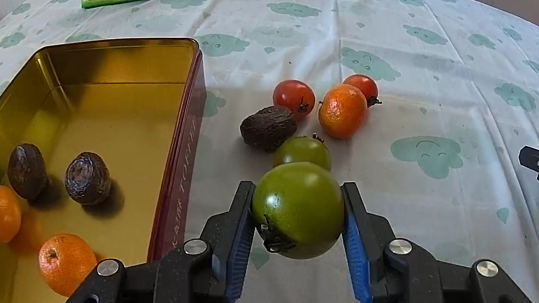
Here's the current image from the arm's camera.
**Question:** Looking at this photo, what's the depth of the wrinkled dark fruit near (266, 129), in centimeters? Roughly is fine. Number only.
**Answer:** 20

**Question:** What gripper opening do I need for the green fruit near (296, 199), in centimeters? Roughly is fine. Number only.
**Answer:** 3

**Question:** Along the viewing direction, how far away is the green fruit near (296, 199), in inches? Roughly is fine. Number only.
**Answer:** 4

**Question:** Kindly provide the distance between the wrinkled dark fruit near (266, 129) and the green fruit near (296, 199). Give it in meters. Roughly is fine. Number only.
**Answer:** 0.11

